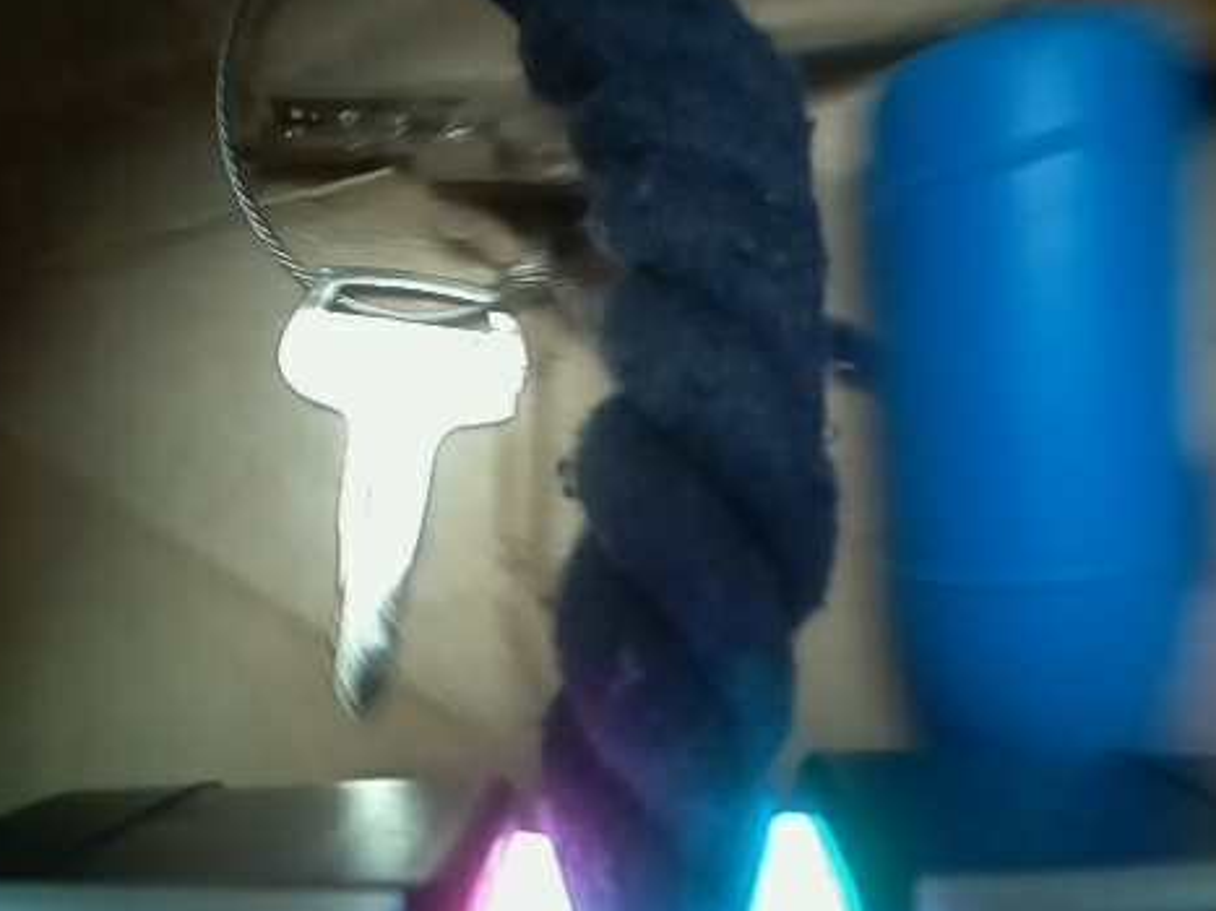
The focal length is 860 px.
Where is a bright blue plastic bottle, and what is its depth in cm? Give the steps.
Location: (1035, 386)
Edge pixels: (881, 380), (1178, 380)
Span in the image = 1178 - 881 = 297 px
Physical span ≈ 3.2 cm
Depth = focal length * physical span / span in the image = 860 * 3.2 / 297 = 9.3 cm
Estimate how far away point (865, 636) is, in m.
0.112
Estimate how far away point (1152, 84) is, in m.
0.090
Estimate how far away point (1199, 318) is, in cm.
9.4
